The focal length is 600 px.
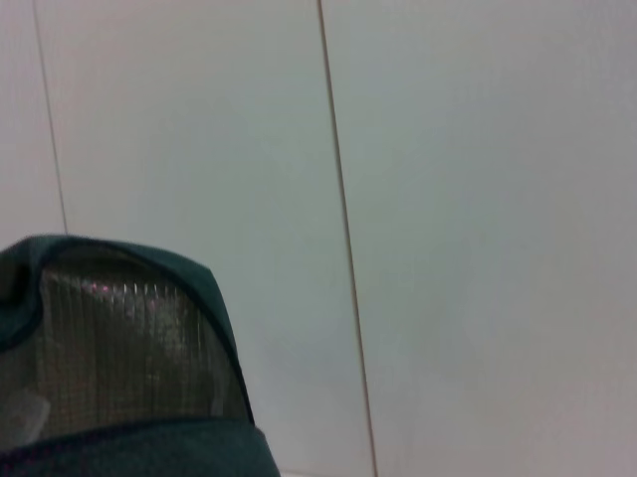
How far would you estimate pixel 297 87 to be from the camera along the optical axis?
1.581 feet

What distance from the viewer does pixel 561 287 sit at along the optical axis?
39.1 cm

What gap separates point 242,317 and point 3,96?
416 millimetres

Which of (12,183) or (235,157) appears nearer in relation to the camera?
(235,157)

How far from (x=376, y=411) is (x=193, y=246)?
0.226 meters

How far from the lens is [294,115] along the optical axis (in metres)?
0.487

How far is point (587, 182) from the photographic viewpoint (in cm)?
37.5

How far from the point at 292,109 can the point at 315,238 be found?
0.105 m

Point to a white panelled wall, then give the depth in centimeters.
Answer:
(448, 199), 42.3 centimeters

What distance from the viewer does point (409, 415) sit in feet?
1.520

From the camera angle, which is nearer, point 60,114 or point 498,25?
point 498,25

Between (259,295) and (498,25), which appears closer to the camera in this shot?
(498,25)

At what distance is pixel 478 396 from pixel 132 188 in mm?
383

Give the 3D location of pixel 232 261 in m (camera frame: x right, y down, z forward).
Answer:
(-0.083, 0.019, 0.541)

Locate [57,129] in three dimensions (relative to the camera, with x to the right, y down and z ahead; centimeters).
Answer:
(-29.1, -12.0, 66.0)

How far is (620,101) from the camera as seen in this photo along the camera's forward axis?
360 millimetres

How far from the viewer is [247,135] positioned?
51.4 cm

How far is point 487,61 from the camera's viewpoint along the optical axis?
15.70 inches
